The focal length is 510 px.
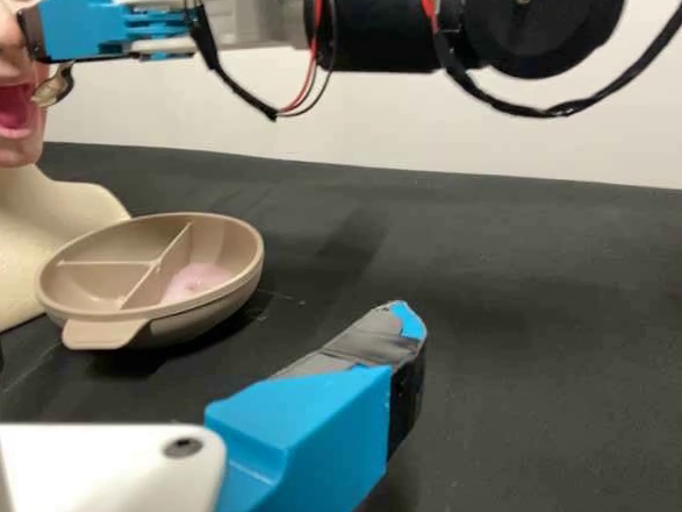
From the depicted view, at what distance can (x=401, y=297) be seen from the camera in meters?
0.421

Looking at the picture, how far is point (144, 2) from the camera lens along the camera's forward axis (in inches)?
11.36

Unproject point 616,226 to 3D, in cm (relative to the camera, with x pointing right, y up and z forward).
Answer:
(27.3, 2.9, 51.3)

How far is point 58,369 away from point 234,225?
0.180 m

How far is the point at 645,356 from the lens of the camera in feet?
1.149

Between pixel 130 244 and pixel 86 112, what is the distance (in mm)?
501

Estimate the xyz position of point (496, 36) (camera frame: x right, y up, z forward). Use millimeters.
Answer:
(78, 110, 259)

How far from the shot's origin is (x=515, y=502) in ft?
0.862

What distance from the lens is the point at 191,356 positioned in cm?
37.0

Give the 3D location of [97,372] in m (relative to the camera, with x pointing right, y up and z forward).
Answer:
(-0.172, -0.083, 0.358)

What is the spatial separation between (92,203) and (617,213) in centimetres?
52.9

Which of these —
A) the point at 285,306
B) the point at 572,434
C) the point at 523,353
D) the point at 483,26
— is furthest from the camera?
the point at 285,306

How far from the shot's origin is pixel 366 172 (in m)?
0.677

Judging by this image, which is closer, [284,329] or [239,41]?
[239,41]

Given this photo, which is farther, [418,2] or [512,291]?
[512,291]

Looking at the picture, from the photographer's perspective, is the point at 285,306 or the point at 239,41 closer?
the point at 239,41

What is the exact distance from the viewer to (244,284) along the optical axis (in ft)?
1.240

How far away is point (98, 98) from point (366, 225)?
1.800ft

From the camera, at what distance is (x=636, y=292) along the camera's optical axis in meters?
0.413

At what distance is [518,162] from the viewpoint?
0.645m

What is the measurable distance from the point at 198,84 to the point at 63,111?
0.278 metres

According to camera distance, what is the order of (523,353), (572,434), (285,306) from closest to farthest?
(572,434), (523,353), (285,306)

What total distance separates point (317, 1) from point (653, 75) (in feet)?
1.489
